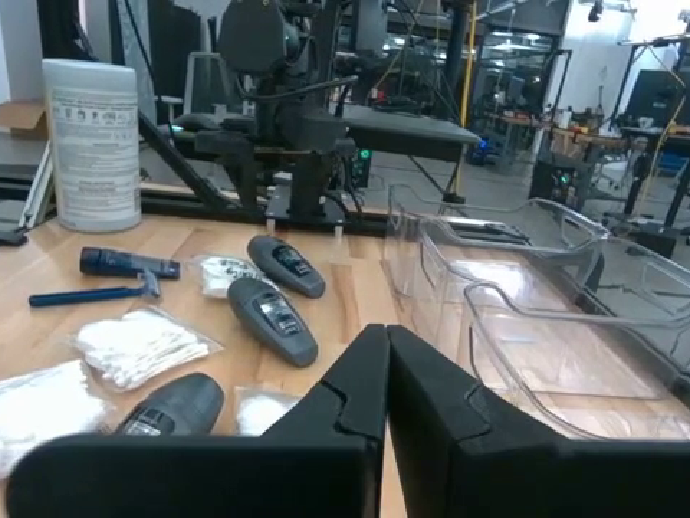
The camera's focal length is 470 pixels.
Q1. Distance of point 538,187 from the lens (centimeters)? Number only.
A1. 526.7

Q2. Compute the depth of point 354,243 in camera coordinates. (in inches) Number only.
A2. 28.5

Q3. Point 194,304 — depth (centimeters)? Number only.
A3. 48.0

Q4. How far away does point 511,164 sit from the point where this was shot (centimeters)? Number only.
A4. 561.4

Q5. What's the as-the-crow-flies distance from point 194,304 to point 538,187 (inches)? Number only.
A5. 212.7

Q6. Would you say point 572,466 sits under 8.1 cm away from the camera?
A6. yep

